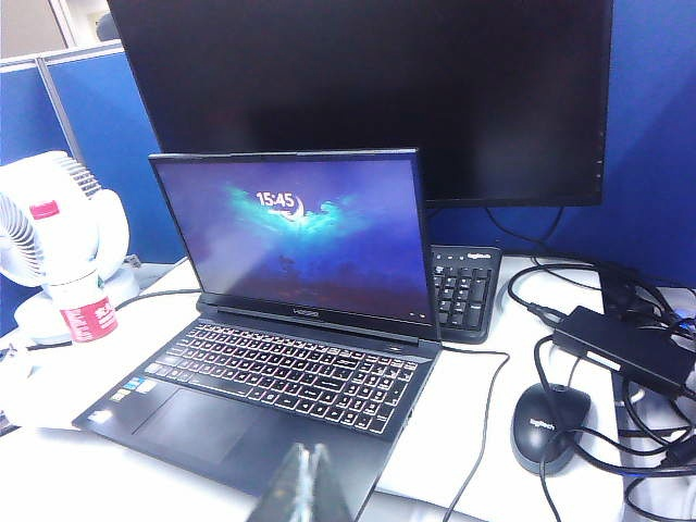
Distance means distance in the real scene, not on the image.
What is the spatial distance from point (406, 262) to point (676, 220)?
0.431 metres

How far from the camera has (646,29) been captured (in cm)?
59.8

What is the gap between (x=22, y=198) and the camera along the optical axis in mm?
716

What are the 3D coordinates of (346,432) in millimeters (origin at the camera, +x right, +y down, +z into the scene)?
(-8, 169, 483)

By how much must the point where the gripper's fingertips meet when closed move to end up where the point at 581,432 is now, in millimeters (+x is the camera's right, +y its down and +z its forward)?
(204, 111, 331)

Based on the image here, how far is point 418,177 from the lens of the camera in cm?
47.6

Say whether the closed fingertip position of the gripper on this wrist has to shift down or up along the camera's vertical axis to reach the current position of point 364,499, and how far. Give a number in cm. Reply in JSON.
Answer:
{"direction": "down", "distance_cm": 16.5}

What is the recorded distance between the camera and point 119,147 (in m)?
1.000

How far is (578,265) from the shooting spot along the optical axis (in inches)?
28.43

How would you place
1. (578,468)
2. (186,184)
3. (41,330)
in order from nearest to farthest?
(578,468) → (186,184) → (41,330)

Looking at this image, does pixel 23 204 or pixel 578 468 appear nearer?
pixel 578 468

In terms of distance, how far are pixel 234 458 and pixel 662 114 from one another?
65.5cm

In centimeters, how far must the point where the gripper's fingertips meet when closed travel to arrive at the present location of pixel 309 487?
1.4

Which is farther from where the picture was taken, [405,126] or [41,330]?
[41,330]

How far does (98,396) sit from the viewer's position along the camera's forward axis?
604mm

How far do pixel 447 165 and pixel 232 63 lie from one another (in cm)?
31.0

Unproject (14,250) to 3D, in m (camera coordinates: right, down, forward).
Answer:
(-0.553, -0.014, 0.808)

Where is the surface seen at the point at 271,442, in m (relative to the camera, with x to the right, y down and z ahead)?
(-0.082, 0.180, 0.488)

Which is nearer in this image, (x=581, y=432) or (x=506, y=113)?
(x=581, y=432)

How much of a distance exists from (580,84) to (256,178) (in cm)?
36.3

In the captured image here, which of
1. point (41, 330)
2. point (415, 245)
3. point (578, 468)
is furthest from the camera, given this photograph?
point (41, 330)

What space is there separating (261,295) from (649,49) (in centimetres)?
57.9

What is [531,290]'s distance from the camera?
2.244 feet

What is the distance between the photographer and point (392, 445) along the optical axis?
0.462 meters

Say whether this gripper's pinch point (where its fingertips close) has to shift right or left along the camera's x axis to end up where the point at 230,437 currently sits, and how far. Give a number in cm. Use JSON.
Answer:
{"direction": "left", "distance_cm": 11.7}

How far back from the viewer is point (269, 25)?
0.605 meters

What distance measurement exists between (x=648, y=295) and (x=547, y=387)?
1.127 ft
